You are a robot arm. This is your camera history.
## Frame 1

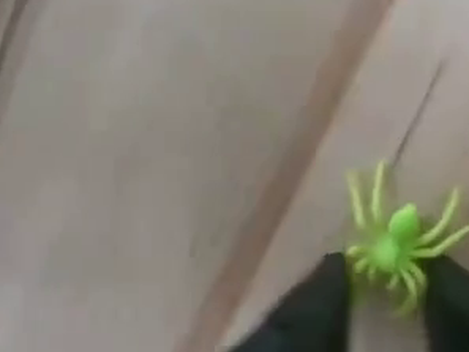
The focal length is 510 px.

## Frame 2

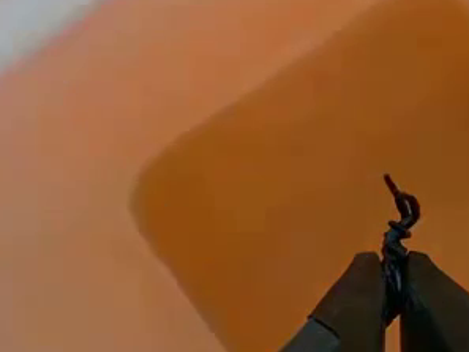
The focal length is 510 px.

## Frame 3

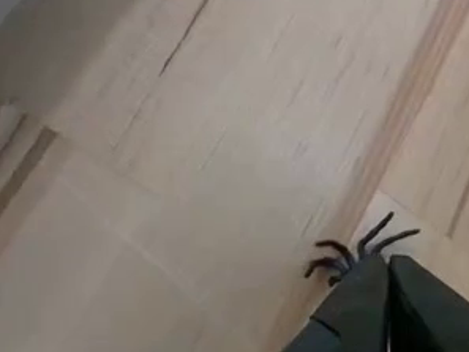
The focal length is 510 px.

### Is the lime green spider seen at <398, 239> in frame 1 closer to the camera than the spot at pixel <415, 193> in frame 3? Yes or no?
yes

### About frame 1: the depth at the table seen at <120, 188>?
11.4 cm

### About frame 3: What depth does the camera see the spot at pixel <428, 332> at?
6.7 cm

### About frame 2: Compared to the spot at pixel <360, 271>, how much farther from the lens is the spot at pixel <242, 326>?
5.3 cm

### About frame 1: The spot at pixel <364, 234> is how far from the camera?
10.5 cm

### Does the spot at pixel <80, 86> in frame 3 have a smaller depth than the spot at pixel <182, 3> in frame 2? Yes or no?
yes

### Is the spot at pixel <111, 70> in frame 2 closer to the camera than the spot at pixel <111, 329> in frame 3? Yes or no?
no

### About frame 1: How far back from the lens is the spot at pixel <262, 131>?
10.7 cm

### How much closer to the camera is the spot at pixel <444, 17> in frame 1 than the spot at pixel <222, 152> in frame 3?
2.1 cm

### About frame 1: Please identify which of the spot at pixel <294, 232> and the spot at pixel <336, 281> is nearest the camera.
the spot at pixel <336, 281>

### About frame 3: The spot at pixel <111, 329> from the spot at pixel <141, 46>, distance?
6.0 cm

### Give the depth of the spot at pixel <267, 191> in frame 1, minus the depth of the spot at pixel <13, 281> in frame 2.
-4.7 cm

